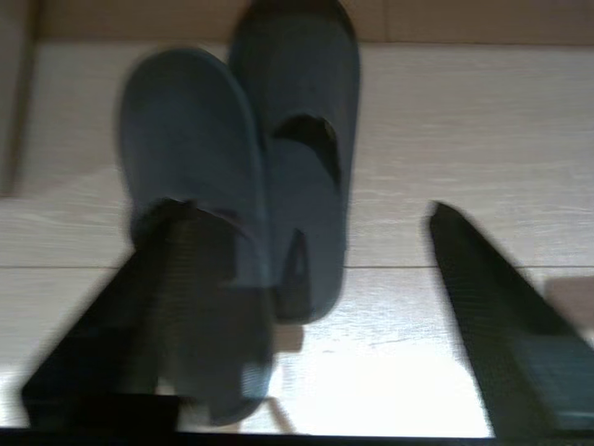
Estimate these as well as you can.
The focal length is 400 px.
How much distance separates the camera from the spot at pixel [486, 113]?
36.4 centimetres.
Estimate how far the spot at pixel [50, 118] lies from the spot at pixel [226, 24] in the physical scene.
17.9 centimetres.
Compared with the spot at pixel [429, 386], is the spot at pixel [226, 24] farther from the camera? Yes or no?
Yes.
14 centimetres — is the spot at pixel [50, 118] closer than that to the camera? Yes or no?
No.
Compute the depth of the spot at pixel [494, 163] in camera coordinates.
35.5 centimetres.
